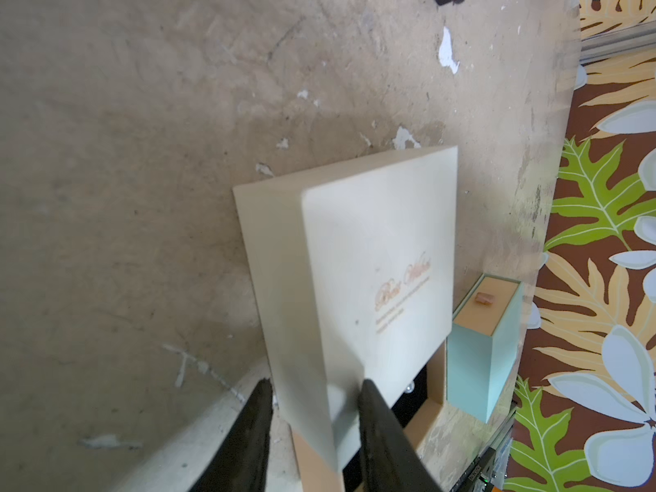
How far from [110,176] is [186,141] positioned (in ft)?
0.07

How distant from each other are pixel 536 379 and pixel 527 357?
0.04m

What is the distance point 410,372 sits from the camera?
0.12 metres

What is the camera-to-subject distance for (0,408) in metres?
0.06

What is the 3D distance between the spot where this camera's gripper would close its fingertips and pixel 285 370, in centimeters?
1.5

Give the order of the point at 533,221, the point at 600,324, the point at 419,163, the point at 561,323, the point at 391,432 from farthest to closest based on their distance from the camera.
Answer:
the point at 561,323, the point at 600,324, the point at 533,221, the point at 419,163, the point at 391,432

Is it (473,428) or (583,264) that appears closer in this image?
(473,428)

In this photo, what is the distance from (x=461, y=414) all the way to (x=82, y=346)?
1.237 feet

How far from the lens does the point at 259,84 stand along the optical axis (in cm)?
9.1

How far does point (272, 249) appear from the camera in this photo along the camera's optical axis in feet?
0.27

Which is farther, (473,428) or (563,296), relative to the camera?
(563,296)

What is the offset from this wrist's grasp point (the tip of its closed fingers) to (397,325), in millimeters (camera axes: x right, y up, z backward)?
(30, 21, -12)

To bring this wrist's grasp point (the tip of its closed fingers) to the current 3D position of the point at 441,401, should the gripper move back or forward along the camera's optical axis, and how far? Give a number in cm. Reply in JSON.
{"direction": "forward", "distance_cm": 7.2}

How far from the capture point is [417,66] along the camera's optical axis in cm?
15.6

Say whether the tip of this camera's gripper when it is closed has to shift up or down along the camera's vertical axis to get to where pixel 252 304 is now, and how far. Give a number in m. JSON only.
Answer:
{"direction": "up", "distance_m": 0.029}

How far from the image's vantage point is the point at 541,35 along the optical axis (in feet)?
1.10

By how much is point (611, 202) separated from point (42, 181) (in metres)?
0.82

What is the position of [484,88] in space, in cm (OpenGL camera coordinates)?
(12.9, 12.2, -23.1)

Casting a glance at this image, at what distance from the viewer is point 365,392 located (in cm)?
8.8

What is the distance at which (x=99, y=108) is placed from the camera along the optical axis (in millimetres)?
63

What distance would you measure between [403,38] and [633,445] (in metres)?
0.76

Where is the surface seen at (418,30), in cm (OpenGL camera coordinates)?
(5.0, 11.1, -15.2)

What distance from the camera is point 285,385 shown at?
0.347 feet

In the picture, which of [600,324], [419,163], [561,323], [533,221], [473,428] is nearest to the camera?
[419,163]

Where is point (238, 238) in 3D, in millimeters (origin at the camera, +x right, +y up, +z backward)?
(-31, 3, -94)

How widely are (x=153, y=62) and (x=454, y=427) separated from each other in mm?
390

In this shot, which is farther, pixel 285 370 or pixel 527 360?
pixel 527 360
